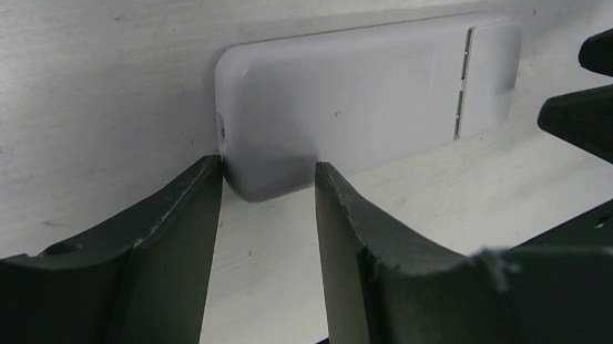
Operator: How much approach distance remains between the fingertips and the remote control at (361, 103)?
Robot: about 22 millimeters
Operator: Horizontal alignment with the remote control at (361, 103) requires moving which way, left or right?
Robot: right
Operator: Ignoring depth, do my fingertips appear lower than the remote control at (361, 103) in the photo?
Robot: yes
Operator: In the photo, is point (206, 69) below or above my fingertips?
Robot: above
